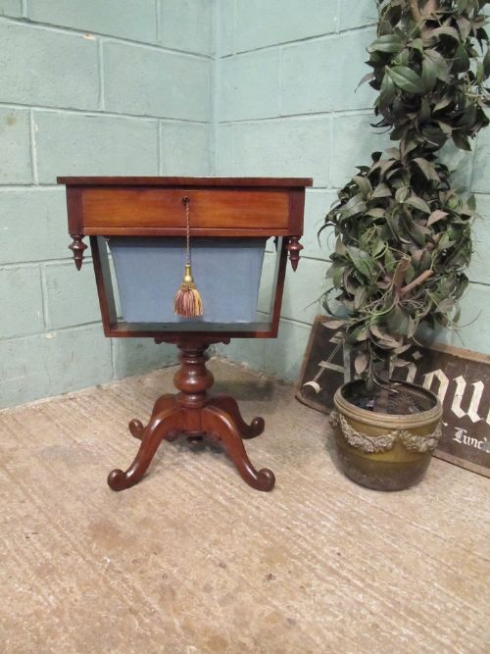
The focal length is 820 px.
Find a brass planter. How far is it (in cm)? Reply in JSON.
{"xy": [385, 441], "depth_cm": 192.3}
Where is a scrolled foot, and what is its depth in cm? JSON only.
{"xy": [235, 447], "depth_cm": 201.3}
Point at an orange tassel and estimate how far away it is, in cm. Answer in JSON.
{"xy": [188, 297], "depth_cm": 180.7}
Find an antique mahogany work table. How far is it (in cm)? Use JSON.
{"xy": [143, 313], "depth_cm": 190.9}
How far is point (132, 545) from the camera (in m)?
1.78
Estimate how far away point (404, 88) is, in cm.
178.5
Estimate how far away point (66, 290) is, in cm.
248.9
